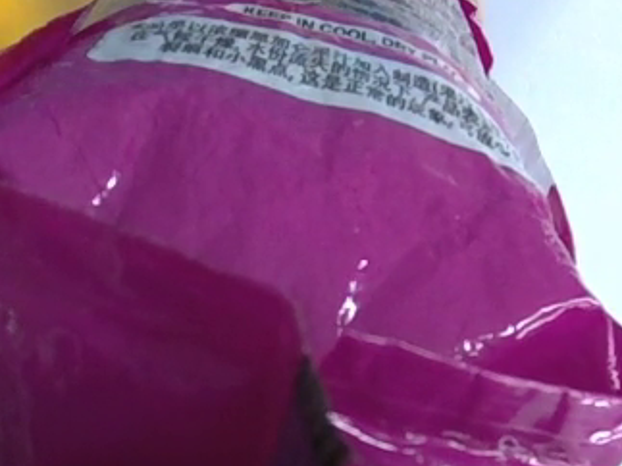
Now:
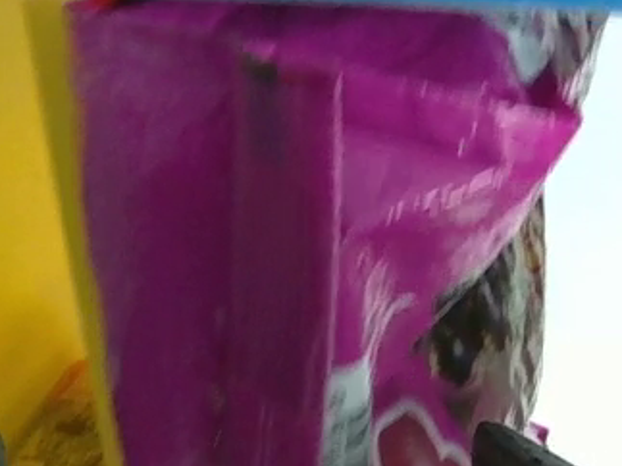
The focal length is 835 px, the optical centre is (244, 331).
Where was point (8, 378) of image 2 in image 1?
out of view
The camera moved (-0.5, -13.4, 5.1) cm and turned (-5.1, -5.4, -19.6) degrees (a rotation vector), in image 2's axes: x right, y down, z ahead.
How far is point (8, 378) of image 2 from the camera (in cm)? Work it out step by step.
In image 1: out of view, so can't triangulate
Depth ≈ 32.8 cm
